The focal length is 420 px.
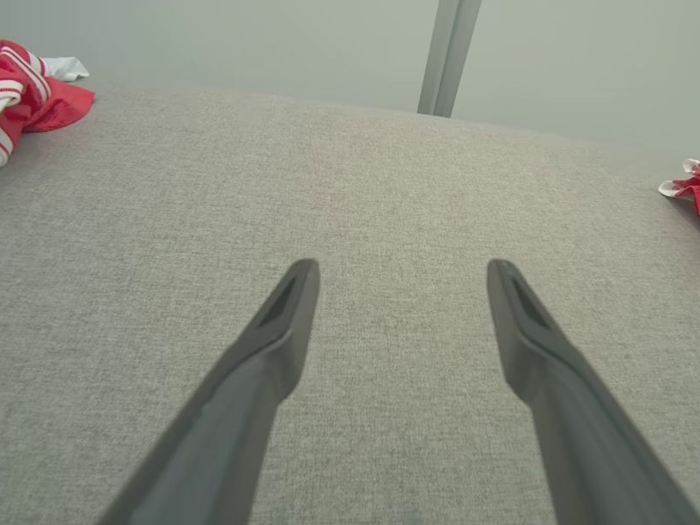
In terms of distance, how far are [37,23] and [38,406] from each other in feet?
2.56

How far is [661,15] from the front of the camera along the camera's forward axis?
0.66 metres

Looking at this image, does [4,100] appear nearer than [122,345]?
No

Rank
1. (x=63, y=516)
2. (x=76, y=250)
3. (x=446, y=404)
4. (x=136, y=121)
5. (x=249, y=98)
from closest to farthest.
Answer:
(x=63, y=516) → (x=446, y=404) → (x=76, y=250) → (x=136, y=121) → (x=249, y=98)

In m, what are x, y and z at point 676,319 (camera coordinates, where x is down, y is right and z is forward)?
(0.035, 0.200, 0.237)

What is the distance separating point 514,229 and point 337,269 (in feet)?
0.44

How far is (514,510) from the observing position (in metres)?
0.16

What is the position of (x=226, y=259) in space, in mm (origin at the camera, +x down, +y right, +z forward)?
(-2, -67, 238)

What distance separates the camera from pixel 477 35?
701mm

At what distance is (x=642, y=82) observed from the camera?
0.74 meters

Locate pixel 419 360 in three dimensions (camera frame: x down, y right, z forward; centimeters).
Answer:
(4.8, 3.4, 20.4)

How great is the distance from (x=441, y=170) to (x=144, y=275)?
22.8 cm

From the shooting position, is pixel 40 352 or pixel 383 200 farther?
pixel 383 200

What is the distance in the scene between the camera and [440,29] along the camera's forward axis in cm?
68.9

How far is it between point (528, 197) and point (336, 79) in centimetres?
53.0

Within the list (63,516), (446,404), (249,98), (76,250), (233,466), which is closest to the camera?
(233,466)

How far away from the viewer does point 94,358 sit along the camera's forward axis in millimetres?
190

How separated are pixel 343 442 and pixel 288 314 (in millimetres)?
111

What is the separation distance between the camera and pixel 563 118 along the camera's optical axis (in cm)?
79.2

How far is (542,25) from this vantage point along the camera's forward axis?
685 millimetres

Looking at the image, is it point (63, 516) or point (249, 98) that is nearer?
point (63, 516)

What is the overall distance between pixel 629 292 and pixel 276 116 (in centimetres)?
32.5

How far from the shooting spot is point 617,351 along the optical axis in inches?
8.49
